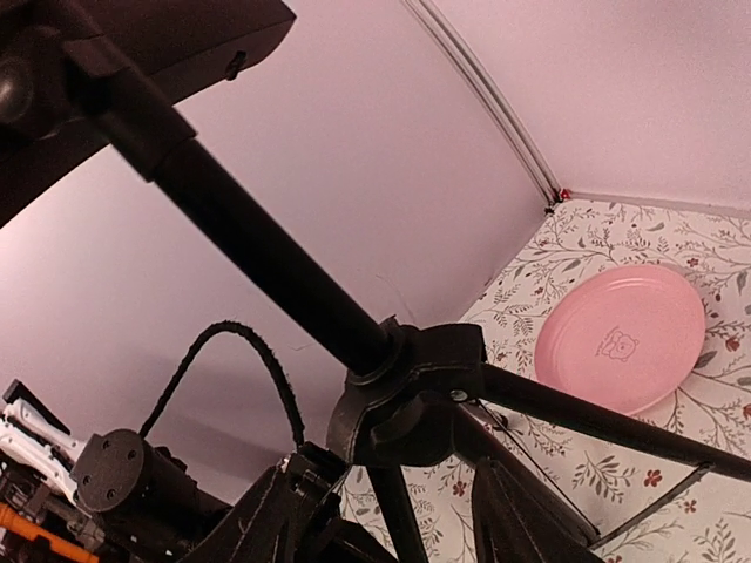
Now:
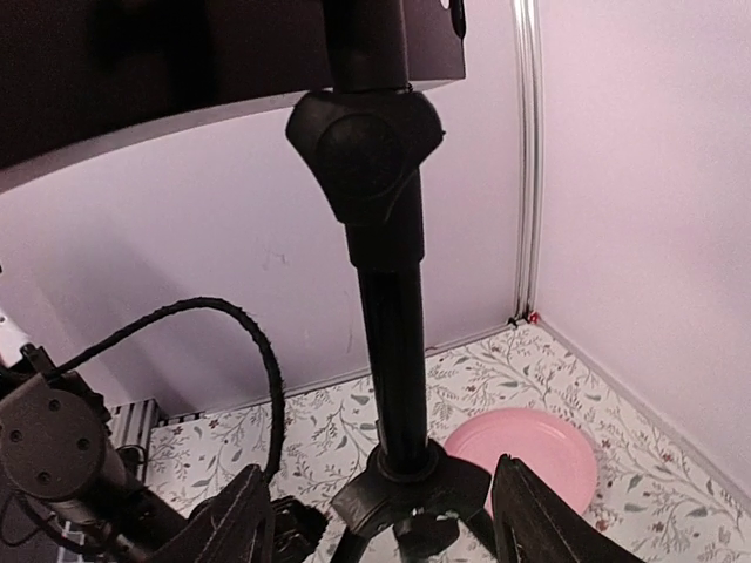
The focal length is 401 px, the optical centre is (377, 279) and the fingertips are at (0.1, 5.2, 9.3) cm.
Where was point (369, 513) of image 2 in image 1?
[354, 431]
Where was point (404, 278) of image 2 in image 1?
[181, 162]
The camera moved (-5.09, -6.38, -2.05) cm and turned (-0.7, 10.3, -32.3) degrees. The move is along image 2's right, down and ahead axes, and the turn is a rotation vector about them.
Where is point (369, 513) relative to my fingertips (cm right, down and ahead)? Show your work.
Match in image 1: (354, 431)
Lens distortion: large, but it mostly cancels out here
Without the rotation = (354, 431) rotated by (0.7, -10.3, 32.3) degrees = (203, 375)
Shift in x = 203 − 369 = -166 px
Pixels from centre = 203 − 377 = -174 px
Depth = (focal length × move right − pixels from centre × move ahead) / shift = (401 × (-5.09) − (-174) × (-2.05)) / (-166) = (-2041.09 − 356.7) / (-166) = -2397.79 / (-166) = 14.4 cm
Right of the camera ≈ -0.3 cm
Down from the camera ≈ 9.5 cm
Offset = (right, down, depth) − fingertips = (-0.3, 9.5, 14.4) − (0.1, 5.2, 9.3) = (-0.4, 4.3, 5.1) cm
Is that point where the fingertips would close? no
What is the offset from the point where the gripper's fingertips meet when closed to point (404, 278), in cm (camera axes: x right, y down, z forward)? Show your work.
Match in image 1: (181, 162)
Lens distortion: too large to triangulate
Depth ≈ 10.9 cm
Right of the camera = (x − centre x) × depth / focal length = (404 − 377) × 10.9 / 401 = 0.7 cm
Down from the camera = (y − centre y) × depth / focal length = (278 − 279) × 10.9 / 401 = 0.0 cm
Offset = (right, down, depth) − fingertips = (0.7, 0.0, 10.9) − (0.1, 5.2, 9.3) = (0.6, -5.2, 1.6) cm
Is that point where the fingertips would close? no
